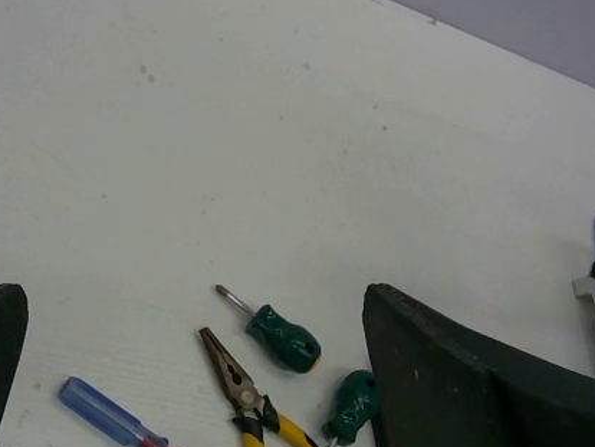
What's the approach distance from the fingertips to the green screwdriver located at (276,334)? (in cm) Approximately 12.9 cm
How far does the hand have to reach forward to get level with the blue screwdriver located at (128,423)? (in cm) Approximately 5.6 cm
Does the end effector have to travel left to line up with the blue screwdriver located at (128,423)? Yes
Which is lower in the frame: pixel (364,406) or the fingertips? Pixel (364,406)
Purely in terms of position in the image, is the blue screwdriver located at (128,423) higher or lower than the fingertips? Lower
